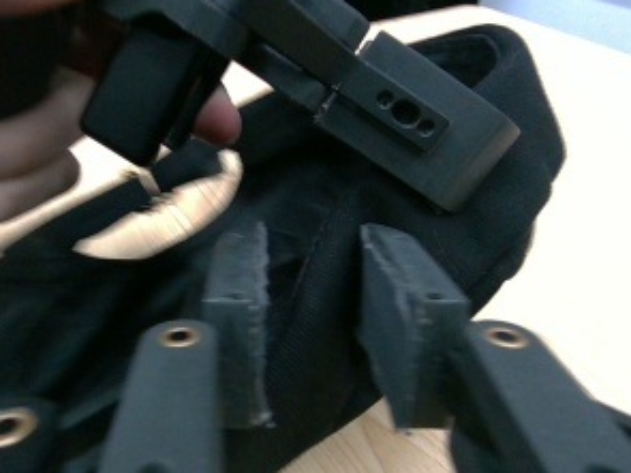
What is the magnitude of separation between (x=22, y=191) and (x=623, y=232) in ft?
0.972

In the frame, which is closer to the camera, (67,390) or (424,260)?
(424,260)

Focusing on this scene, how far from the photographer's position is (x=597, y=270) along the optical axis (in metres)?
0.251

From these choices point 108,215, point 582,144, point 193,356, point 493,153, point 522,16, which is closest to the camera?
point 193,356

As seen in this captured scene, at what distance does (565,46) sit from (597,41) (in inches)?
37.81

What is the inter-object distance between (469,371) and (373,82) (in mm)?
60

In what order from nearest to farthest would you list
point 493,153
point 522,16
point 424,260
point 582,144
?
point 424,260 → point 493,153 → point 582,144 → point 522,16

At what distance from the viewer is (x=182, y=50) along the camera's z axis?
0.093 m

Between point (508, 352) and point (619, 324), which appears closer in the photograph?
point (508, 352)

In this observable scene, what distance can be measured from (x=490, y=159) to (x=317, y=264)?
48mm

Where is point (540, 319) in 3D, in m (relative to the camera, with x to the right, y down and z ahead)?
(0.102, 0.038, 0.223)

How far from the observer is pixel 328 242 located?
98 millimetres

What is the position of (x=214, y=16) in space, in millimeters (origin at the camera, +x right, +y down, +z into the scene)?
(-18, -40, 82)

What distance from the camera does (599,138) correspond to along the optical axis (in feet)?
1.170

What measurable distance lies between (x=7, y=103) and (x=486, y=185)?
115 millimetres

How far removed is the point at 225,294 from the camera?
0.074 meters

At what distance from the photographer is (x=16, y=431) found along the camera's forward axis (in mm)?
52

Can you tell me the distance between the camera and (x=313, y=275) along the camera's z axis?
0.096m

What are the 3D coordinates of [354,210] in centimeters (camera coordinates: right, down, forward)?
(0.8, -0.6, 10.2)

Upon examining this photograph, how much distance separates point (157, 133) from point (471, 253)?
79 millimetres

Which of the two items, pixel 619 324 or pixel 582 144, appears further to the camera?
pixel 582 144

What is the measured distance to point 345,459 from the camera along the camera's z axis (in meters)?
0.167

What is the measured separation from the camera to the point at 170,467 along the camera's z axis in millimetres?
44
